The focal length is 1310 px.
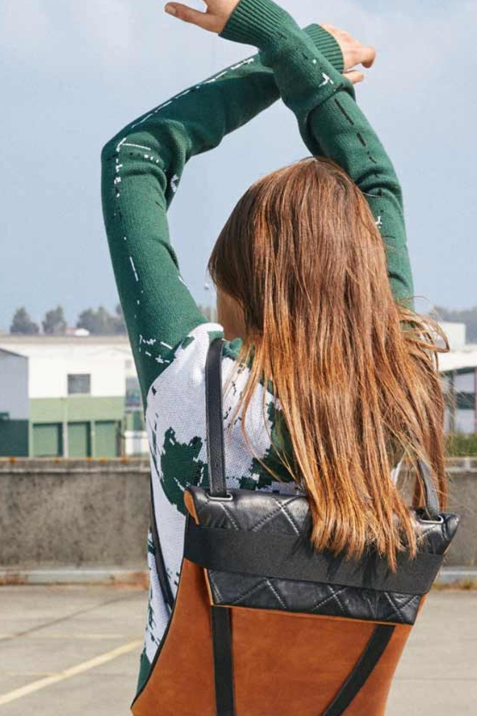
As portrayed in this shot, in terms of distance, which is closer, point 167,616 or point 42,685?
point 167,616

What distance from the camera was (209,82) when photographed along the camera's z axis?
6.47 feet

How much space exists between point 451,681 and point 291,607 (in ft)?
22.5

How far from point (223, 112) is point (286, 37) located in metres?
0.15

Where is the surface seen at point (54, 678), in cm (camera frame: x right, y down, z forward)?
(-115, 201, 827)

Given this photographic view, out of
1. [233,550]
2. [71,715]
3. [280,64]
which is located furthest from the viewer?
[71,715]

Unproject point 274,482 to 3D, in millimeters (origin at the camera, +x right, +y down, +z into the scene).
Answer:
(47, 161, 1698)

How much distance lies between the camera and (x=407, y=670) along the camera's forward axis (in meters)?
8.47

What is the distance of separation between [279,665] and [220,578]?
15 centimetres

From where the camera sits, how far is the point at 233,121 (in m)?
2.00

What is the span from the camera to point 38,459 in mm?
12998

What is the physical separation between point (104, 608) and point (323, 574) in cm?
1004

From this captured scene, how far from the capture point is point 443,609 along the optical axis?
11.3 m

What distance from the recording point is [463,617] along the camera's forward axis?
10736mm

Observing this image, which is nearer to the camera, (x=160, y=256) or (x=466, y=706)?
(x=160, y=256)

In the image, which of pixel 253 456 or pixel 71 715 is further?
pixel 71 715

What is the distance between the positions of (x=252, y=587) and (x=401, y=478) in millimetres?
313

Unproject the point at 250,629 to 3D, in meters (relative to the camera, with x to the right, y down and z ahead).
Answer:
(0.01, 0.34, 1.63)

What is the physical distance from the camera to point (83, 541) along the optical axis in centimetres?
1282

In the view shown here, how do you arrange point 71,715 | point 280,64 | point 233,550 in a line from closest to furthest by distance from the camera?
point 233,550 → point 280,64 → point 71,715

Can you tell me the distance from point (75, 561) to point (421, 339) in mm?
11340

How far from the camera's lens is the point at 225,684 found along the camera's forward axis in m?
1.66

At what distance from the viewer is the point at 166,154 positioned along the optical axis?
1908 millimetres
